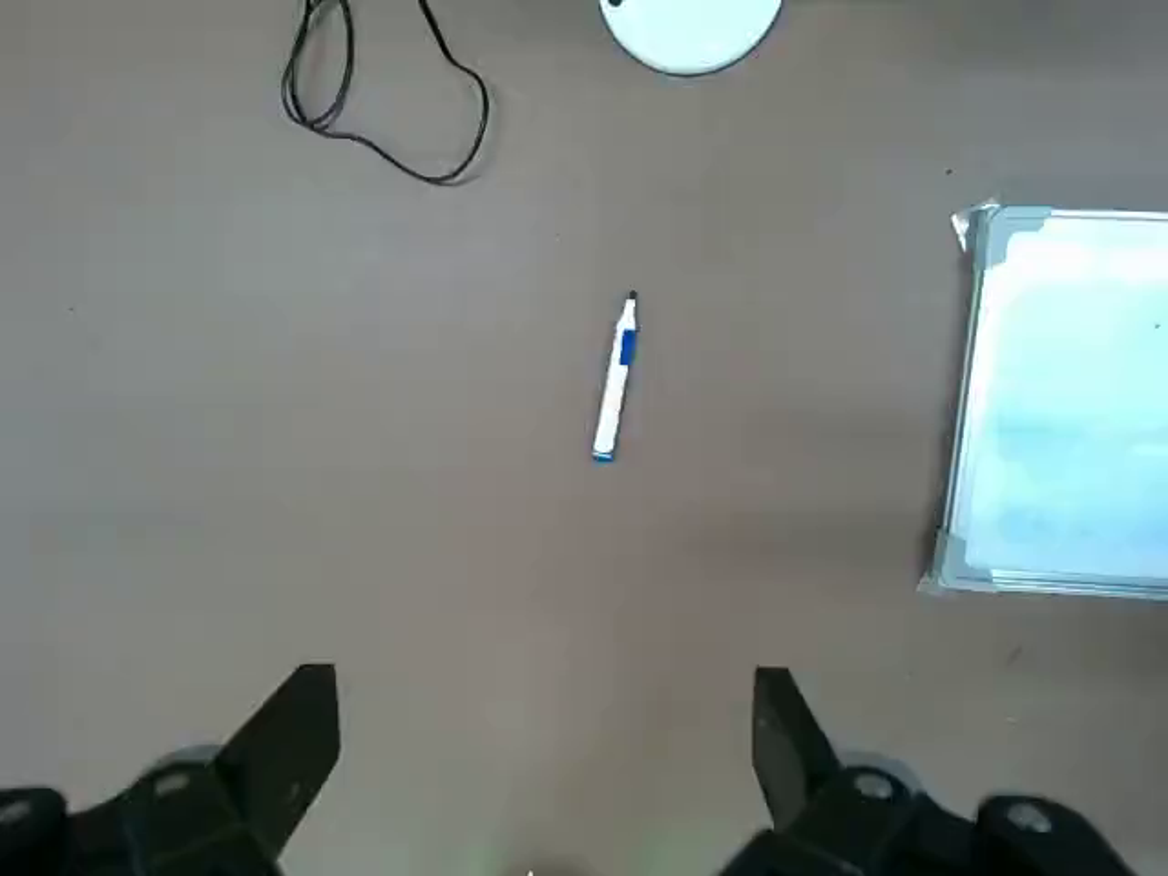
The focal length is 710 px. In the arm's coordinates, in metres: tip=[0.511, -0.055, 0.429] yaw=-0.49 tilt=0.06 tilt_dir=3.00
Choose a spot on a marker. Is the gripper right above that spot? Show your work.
Marker: pixel (626, 327)
Spot straight below the gripper: (616, 434)
Offset right in the picture ≈ 0.008 m
Offset up in the picture ≈ 0.085 m
Picture right, in the arm's axes = (cos(yaw), sin(yaw)) = (cos(-0.49), sin(-0.49)) = (0.882, -0.471)
Picture up, in the arm's axes = (-sin(yaw), cos(yaw)) = (0.471, 0.882)
Move = offset right * picture right + offset up * picture up = 0.008 * (0.882, -0.471) + 0.085 * (0.471, 0.882) = (0.047, 0.071) m
New position = tip + move = (0.511, -0.055) + (0.047, 0.071) = (0.558, 0.016) m
Length of the move = sqrt(0.047^2 + 0.071^2) = 0.085 m
Lined up (within 0.02 m)? 0.085 >= 0.02, so no
